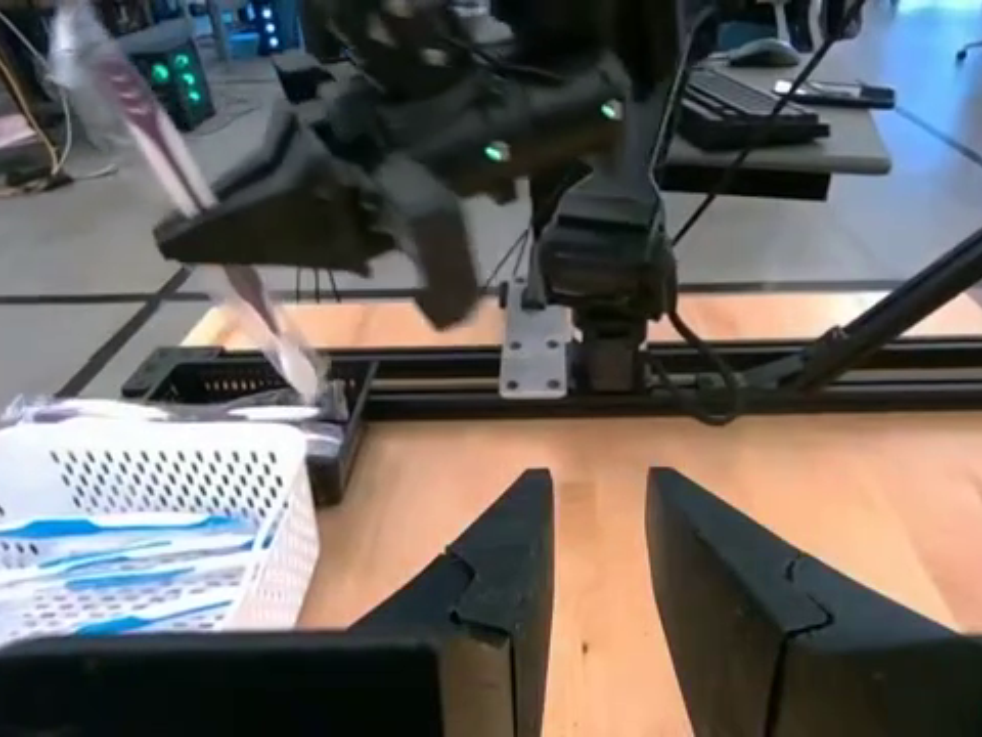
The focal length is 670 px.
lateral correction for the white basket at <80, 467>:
left
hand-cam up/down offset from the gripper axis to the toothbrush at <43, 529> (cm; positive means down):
+13
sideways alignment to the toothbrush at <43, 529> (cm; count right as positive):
-26
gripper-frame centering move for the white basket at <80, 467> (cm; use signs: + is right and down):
-28, +13
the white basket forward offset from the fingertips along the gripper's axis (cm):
24
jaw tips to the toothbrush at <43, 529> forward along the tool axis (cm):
19
